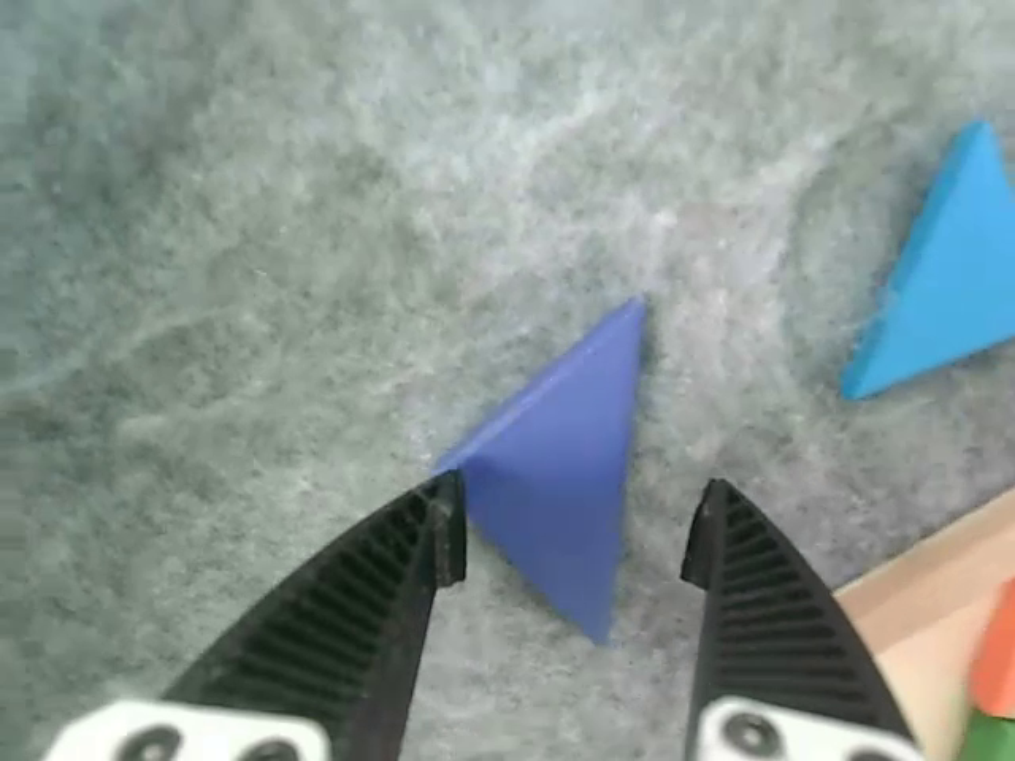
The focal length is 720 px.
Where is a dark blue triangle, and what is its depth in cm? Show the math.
Pixel: (563, 478)
Edges: (450, 451), (625, 470)
Span in pixels = sqrt((625 - 450)^2 + (470 - 451)^2) = 176 px
Physical span: about 3.1 cm
Distance from the camera = focal length * physical span / span in pixels = 720 * 3.1 / 176 = 12.7 cm
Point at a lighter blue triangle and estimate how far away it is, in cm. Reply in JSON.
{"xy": [944, 278], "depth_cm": 12.0}
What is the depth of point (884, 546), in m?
0.140
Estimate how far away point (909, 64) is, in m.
0.117
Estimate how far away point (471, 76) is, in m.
0.117
